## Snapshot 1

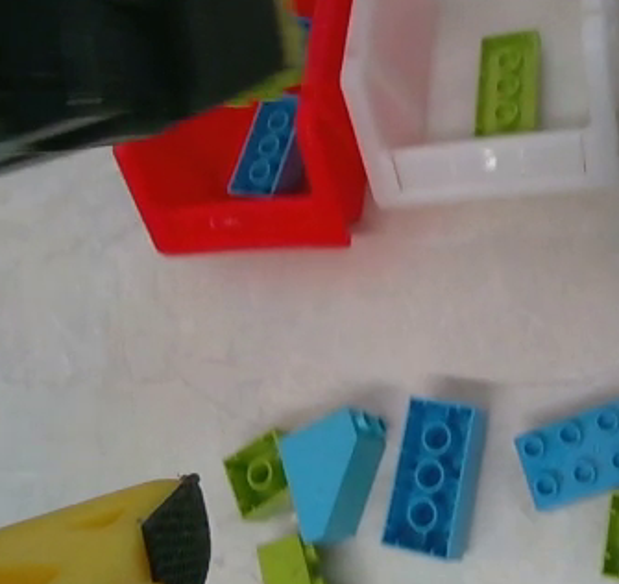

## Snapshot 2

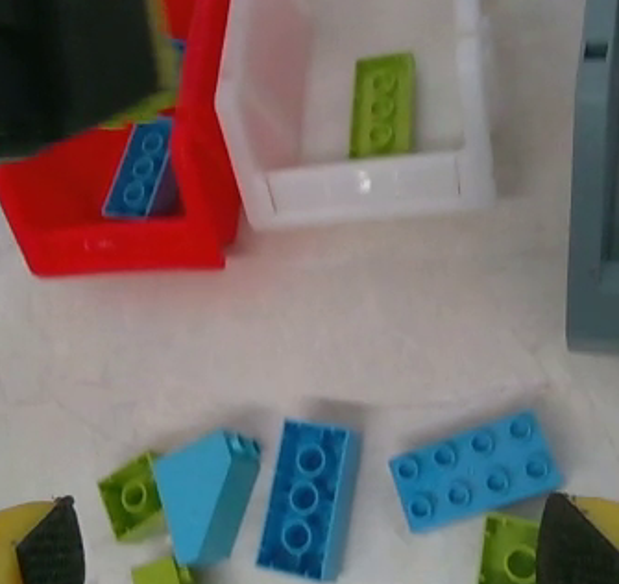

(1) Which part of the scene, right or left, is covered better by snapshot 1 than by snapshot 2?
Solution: left
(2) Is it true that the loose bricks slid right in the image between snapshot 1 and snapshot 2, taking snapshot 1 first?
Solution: no
